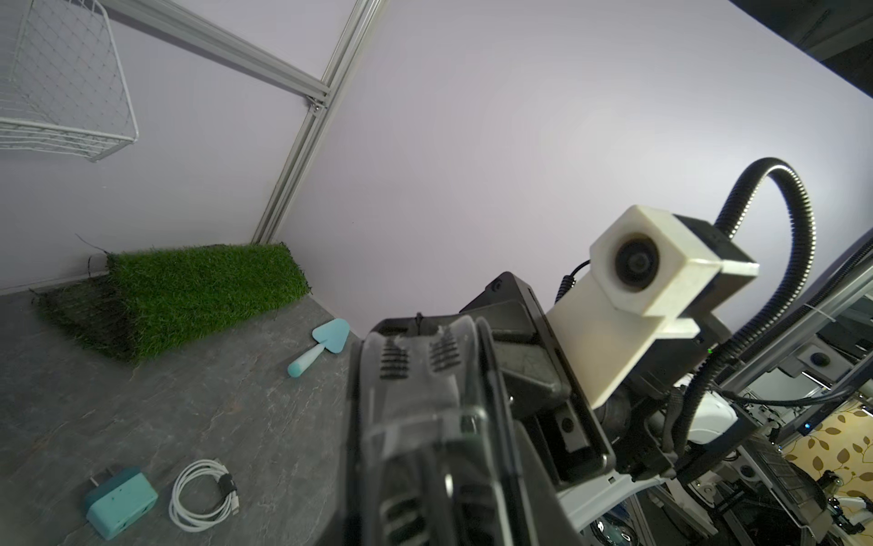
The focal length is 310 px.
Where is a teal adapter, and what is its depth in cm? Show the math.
Pixel: (122, 497)
Endpoints: (104, 482), (134, 522)
Span in pixels = √((134 - 104)² + (522 - 482)²) = 50 px
Real span ≈ 4.9 cm
Depth = focal length × real span / span in pixels = 310 × 4.9 / 50 = 30.4 cm
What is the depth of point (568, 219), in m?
0.654
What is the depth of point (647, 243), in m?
0.098
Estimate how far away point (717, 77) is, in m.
0.557
